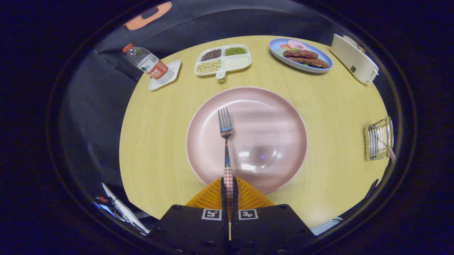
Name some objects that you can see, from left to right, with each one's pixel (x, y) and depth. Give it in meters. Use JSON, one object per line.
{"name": "white divided tray", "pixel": [239, 62], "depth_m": 0.254}
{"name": "orange object", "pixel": [249, 197], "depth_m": 0.091}
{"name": "pink plate", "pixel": [268, 144], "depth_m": 0.198}

